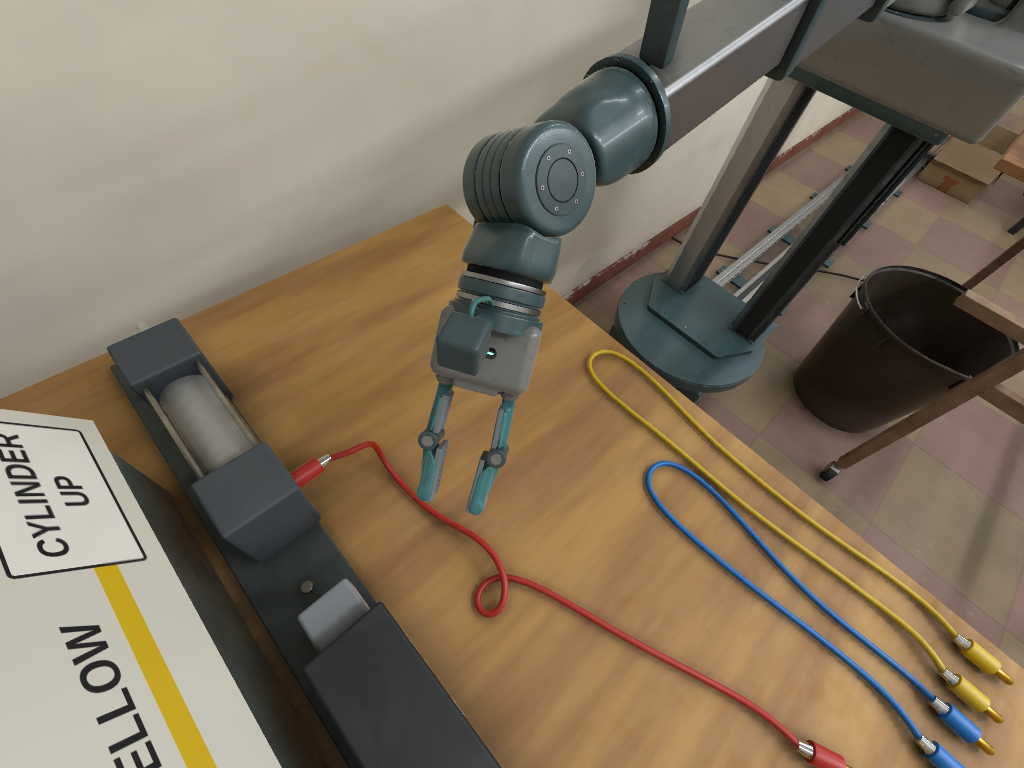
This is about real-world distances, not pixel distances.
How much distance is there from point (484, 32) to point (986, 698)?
97.0 cm

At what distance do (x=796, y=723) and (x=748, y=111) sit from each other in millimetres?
1879

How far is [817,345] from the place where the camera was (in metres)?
1.46

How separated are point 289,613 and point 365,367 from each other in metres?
0.26

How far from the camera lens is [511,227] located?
293mm

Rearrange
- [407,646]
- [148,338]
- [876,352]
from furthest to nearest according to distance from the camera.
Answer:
[876,352], [148,338], [407,646]

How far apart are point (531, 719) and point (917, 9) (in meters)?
0.99

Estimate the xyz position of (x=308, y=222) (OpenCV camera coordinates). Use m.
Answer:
(-0.311, -0.247, 0.693)

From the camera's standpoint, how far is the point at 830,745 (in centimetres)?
37.2

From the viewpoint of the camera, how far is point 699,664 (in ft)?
1.29

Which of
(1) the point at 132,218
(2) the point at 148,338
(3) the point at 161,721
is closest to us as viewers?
(3) the point at 161,721

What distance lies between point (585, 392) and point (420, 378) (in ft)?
0.64

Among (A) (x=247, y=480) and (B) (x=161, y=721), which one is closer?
(B) (x=161, y=721)

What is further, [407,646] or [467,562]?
[467,562]

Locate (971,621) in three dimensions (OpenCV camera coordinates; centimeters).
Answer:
(118.7, 61.4, 117.1)

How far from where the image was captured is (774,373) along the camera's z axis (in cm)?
157.1

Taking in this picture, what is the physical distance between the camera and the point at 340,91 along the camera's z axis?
0.60 m

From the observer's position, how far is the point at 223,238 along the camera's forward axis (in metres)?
0.62

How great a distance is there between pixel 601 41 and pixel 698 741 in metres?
1.08

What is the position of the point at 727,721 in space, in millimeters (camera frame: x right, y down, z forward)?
(177, 278, 373)

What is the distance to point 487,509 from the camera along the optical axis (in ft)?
1.47

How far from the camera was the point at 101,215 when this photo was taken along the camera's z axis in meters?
0.51

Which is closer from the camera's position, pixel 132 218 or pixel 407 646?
pixel 407 646
